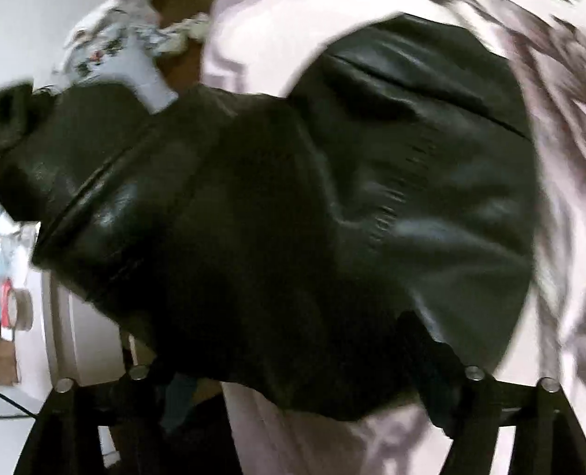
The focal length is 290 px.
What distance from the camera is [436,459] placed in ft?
0.856

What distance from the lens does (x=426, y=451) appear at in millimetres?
272

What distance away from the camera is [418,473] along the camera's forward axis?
0.880ft

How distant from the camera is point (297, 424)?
1.141 ft

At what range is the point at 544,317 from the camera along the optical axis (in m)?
0.248
